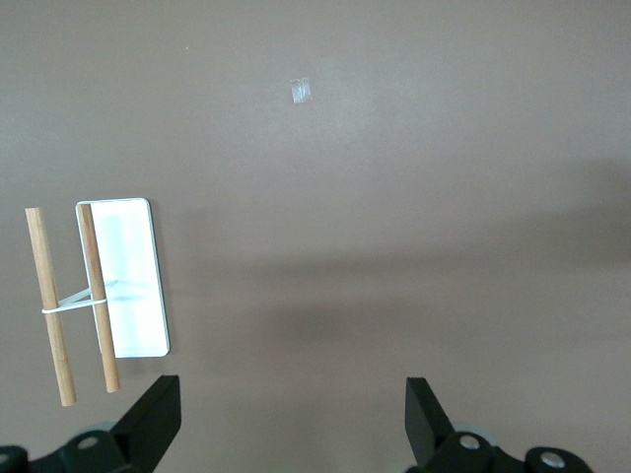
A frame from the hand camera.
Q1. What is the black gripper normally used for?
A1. It is used for grasping and holding objects.

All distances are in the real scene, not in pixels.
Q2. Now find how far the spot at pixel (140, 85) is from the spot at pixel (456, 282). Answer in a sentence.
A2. As the crow flies, the spot at pixel (456, 282) to the spot at pixel (140, 85) is 20.3 inches.

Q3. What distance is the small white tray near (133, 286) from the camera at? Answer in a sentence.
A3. Looking through the camera, the small white tray near (133, 286) is about 22.0 inches away.

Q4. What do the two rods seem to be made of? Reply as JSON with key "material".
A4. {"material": "wood"}

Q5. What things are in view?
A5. A white rectangular object with rounded corners, two light brown rods joined by a pale crosspiece, a small piece of clear tape or film, and two black gripper fingers are in view on or above a grey-brown surface.

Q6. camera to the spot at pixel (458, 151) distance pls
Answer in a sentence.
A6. Seen from the camera, the spot at pixel (458, 151) lies at a depth of 20.1 inches.

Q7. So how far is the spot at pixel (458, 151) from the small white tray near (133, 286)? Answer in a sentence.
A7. The spot at pixel (458, 151) and the small white tray near (133, 286) sit about 19.6 inches from each other.

